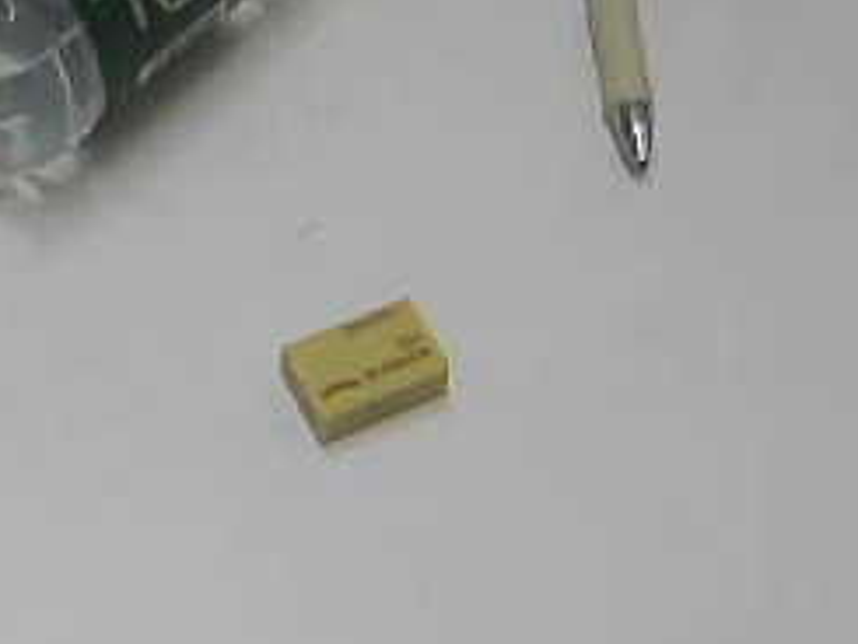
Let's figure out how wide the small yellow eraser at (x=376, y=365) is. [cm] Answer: That'd be about 2.3 centimeters.
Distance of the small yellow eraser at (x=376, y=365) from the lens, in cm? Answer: 37.4 centimeters from the camera.
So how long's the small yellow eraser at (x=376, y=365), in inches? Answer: 1.3 inches or so.
